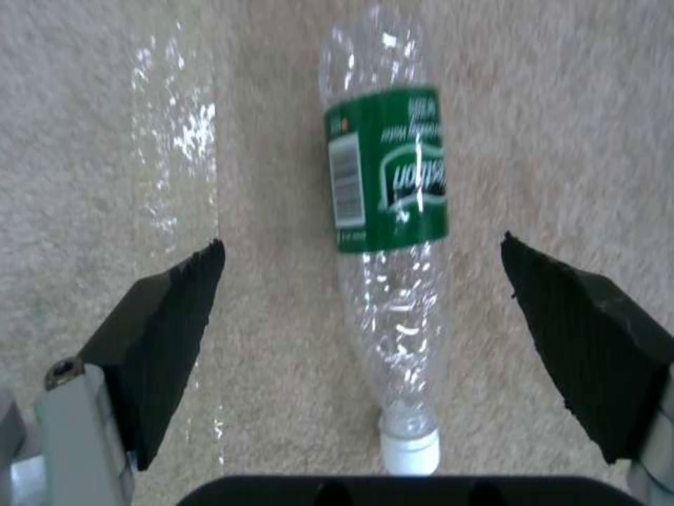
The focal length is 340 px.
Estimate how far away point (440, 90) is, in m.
0.223
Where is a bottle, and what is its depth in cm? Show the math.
Pixel: (378, 93)
Endpoints: (337, 247), (446, 236)
Size in pixels = sqrt((446 - 337)^2 + (247 - 236)^2) = 110 px
True size ≈ 5.2 cm
Depth = focal length * true size / size in pixels = 340 * 5.2 / 110 = 16.1 cm
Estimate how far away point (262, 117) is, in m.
0.188
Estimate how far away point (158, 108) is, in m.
0.172
